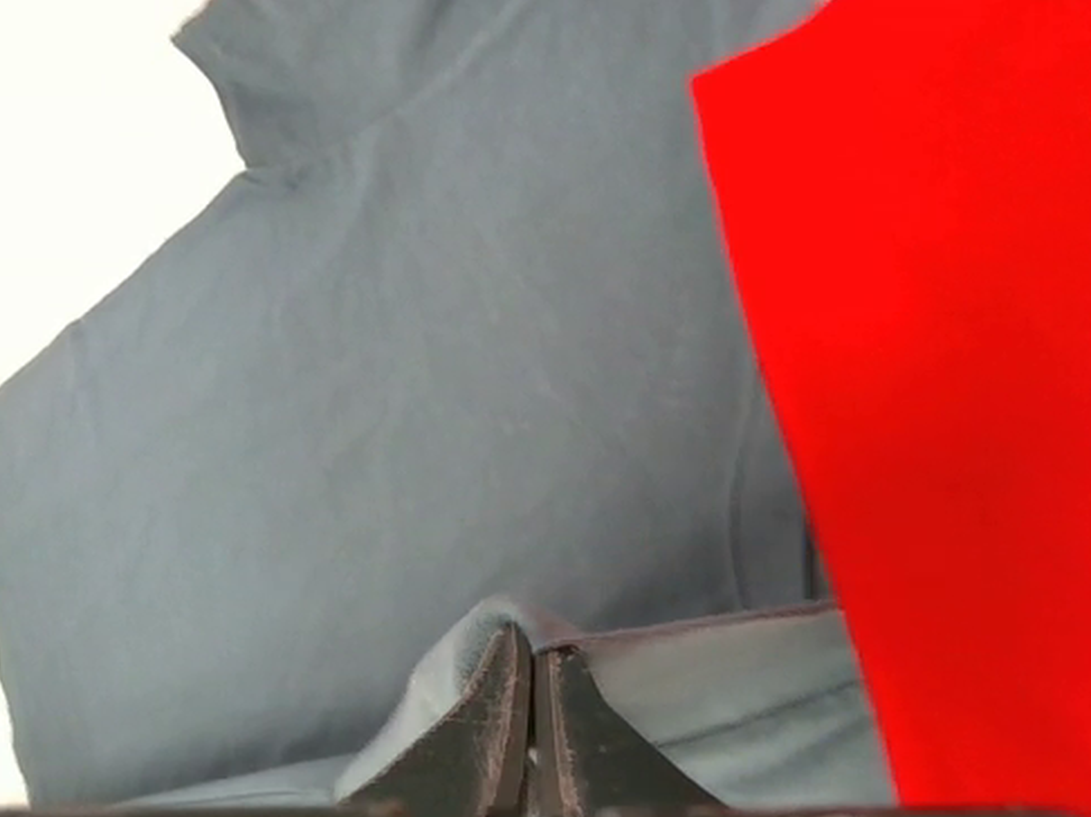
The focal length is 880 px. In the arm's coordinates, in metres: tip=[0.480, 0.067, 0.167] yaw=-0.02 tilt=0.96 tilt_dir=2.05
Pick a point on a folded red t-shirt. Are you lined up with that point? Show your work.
Folded red t-shirt: pixel (1022, 441)
Where the gripper would land if it went straight down: (814, 570)
Error right in the image ≈ 0.069 m
Error up in the image ≈ 0.035 m
Image right, in the arm's axes = (cos(yaw), sin(yaw)) = (cos(-0.02), sin(-0.02)) = (1.000, -0.020)
Image up, in the arm's axes = (-sin(yaw), cos(yaw)) = (0.020, 1.000)
Move = error right × image right + error up × image up = 0.069 × (1.000, -0.020) + 0.035 × (0.020, 1.000) = (0.070, 0.034) m
Goal = tip + move = (0.480, 0.067) + (0.070, 0.034) = (0.550, 0.101) m
Length of the move = √(0.070² + 0.034²) = 0.078 m
Lined up (within 0.02 m)? 0.078 ≥ 0.02, so no
